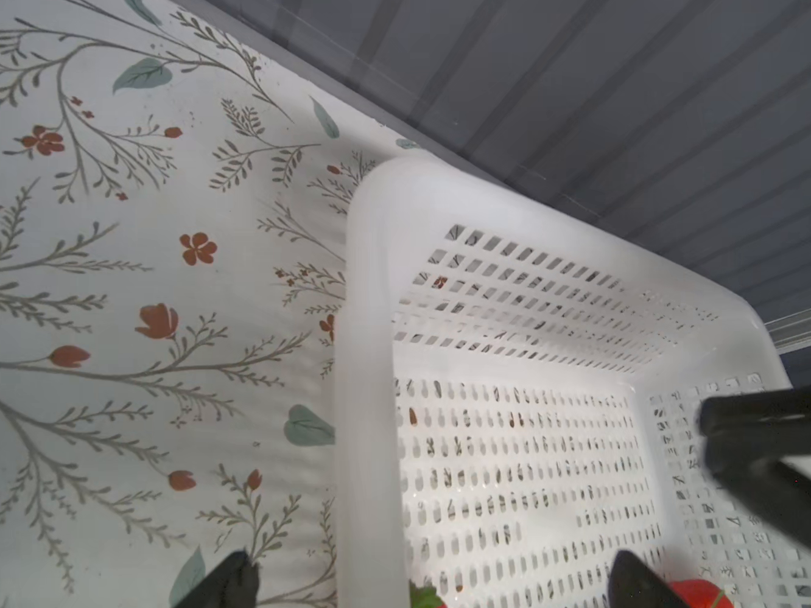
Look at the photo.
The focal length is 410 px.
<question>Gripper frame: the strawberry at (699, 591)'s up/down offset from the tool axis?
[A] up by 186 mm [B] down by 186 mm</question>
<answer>B</answer>
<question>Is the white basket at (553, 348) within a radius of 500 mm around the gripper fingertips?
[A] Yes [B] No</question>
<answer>A</answer>
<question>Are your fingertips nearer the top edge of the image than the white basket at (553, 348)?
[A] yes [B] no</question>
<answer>B</answer>
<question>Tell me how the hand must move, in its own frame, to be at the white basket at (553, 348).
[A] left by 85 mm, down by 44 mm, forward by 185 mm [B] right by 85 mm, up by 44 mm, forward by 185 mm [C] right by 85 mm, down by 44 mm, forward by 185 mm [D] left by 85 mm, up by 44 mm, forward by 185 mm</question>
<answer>C</answer>
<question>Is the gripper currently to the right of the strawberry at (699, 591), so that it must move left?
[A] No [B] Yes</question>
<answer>A</answer>
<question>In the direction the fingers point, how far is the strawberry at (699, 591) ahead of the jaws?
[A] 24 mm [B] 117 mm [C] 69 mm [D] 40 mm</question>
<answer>B</answer>
